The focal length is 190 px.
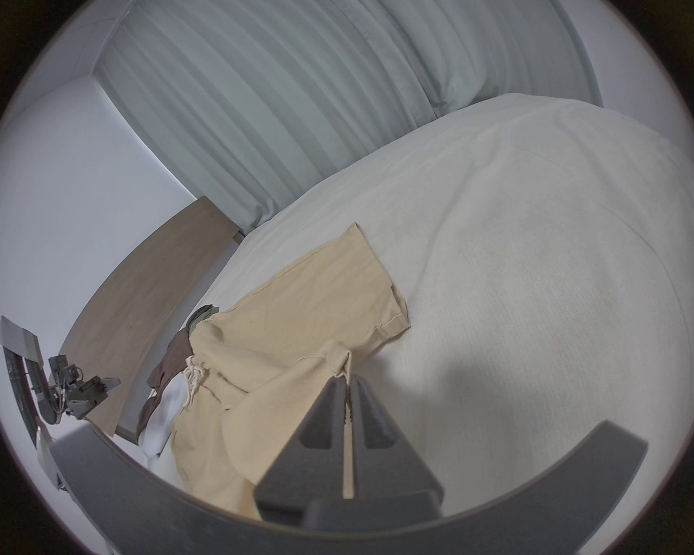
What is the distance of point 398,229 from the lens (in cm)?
24.6

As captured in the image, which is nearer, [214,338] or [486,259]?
[486,259]

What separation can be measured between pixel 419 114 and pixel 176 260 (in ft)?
5.120

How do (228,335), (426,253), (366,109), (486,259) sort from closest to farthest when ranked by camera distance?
1. (486,259)
2. (426,253)
3. (228,335)
4. (366,109)

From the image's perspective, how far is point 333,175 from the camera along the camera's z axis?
994 millimetres

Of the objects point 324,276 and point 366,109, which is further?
point 366,109

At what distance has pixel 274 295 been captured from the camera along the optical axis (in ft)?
1.040

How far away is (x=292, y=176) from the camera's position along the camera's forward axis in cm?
104.4

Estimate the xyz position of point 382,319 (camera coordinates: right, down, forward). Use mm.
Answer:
(27, 31, 137)

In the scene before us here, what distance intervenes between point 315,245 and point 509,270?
0.333m

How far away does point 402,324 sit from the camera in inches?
5.35

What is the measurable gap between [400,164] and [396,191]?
0.181m

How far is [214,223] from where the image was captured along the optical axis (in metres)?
1.142

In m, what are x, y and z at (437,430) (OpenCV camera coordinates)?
(0.055, 0.091, 0.086)

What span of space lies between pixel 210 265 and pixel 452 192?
1305mm

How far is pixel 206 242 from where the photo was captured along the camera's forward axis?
1057mm

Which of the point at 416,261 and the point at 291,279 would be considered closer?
the point at 416,261

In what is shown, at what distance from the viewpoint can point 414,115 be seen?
74.1cm

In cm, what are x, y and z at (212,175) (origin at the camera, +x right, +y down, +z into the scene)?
(-90.2, -69.5, 99.8)

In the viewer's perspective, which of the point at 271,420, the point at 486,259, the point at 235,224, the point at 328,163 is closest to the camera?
the point at 271,420

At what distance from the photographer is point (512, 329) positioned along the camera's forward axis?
9.3 centimetres

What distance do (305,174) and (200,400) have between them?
116.7 centimetres

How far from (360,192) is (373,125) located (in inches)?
27.64
